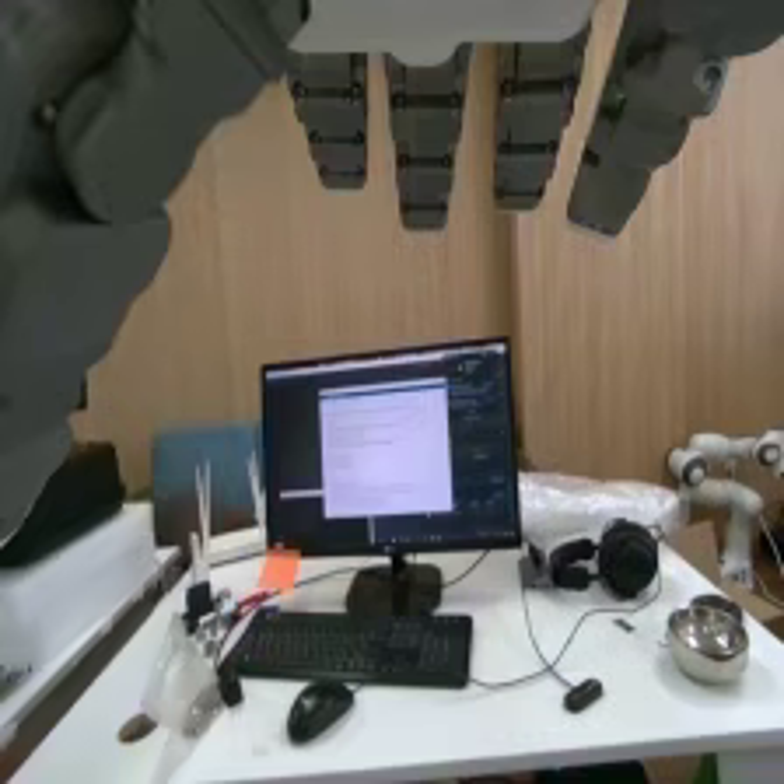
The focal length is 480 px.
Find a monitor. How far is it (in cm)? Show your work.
Position in the image: (397, 456)
Opposite edges: (268, 482), (516, 467)
Size in the image = sqrt((516 - 268)**2 + (482 - 467)**2) = 248 px
Physical size ~ 53.4 cm
Depth = focal length * physical size / size in the image = 480 * 53.4 / 248 = 103.4 cm
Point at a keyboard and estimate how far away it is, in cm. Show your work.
Position in the image: (435, 652)
Opposite edges: (239, 646), (467, 653)
Size in the image = sqrt((467 - 239)**2 + (653 - 646)**2) = 228 px
Physical size ~ 42.3 cm
Depth = focal length * physical size / size in the image = 480 * 42.3 / 228 = 89.1 cm
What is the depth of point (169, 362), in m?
2.681
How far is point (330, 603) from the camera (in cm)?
103.2
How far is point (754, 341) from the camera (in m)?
2.568
